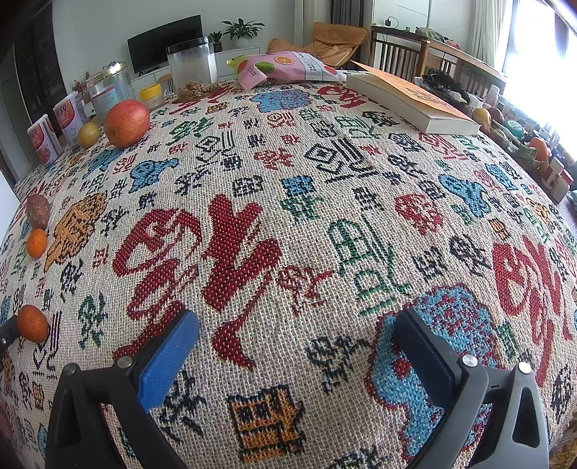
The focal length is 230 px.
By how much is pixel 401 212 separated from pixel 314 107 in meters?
0.202

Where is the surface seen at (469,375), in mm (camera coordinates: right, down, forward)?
(58, 44, 47)

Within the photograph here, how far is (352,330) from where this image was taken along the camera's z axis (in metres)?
0.106

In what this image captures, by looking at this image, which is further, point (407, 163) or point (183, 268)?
point (407, 163)

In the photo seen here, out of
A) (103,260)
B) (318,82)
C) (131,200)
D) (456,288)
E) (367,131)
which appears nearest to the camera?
(456,288)

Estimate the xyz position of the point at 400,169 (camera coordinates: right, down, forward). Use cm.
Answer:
(10.1, -6.0, 18.8)

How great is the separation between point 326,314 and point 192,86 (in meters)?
0.425

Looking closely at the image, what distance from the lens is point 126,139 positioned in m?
0.235

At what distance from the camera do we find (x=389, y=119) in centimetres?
26.0

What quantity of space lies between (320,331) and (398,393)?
0.171 ft

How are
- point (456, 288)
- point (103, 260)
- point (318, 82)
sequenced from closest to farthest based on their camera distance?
point (456, 288) → point (103, 260) → point (318, 82)

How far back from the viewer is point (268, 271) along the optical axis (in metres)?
0.129

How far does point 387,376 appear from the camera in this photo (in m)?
0.089

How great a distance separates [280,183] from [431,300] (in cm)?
13.4

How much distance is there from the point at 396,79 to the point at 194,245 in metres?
0.414

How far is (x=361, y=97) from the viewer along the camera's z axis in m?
0.314

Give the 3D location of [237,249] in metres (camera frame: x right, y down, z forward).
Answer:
(-0.031, 0.009, 0.139)

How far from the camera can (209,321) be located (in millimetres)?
111

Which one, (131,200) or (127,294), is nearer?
(127,294)

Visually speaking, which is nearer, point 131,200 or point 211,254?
point 211,254

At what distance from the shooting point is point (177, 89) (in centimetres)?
34.2

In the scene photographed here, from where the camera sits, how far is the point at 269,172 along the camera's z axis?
18.6 centimetres

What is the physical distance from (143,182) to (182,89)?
0.264 meters
